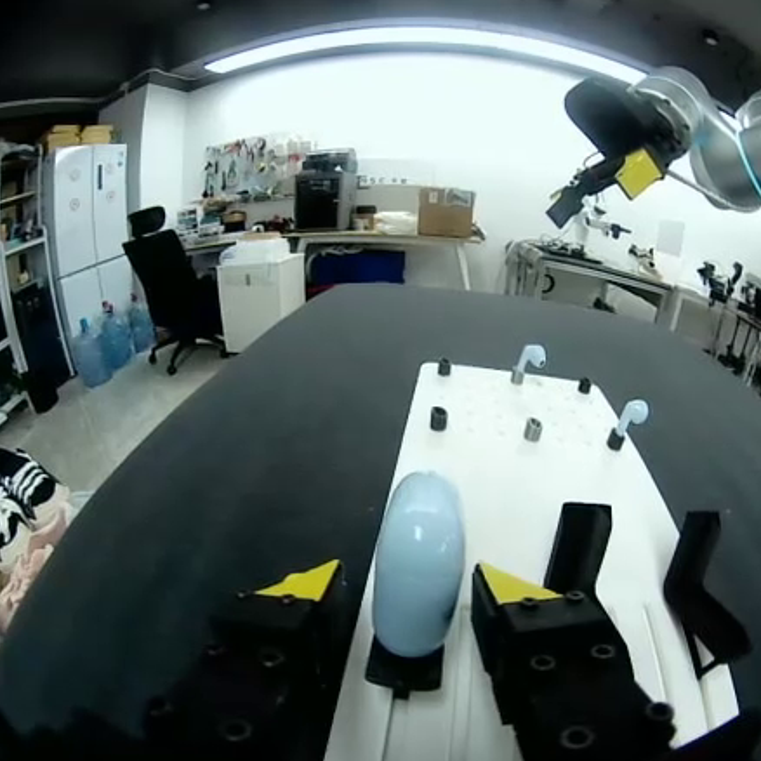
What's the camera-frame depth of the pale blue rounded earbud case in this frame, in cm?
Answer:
8.4
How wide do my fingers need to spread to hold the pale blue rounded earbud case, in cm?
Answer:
2.3
